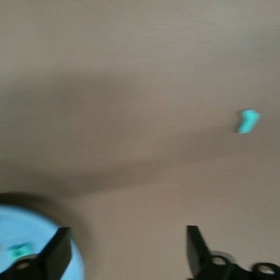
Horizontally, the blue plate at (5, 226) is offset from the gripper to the left.
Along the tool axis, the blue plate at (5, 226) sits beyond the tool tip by 11.1 centimeters.
